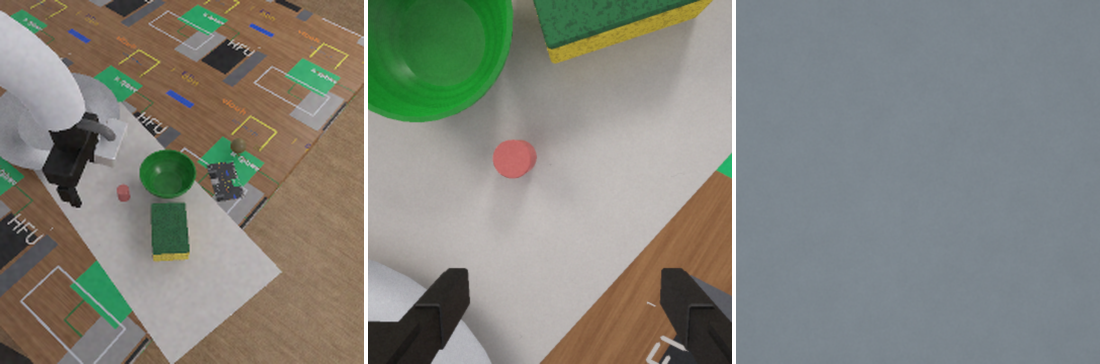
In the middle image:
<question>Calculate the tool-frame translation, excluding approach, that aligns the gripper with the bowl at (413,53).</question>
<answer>4 inches left; 4 inches up.</answer>
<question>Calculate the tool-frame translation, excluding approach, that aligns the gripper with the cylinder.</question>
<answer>1 inch left; 2 inches up.</answer>
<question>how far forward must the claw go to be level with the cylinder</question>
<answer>Approx. 2 inches.</answer>
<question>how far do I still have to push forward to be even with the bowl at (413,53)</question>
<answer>Approx. 3 inches.</answer>
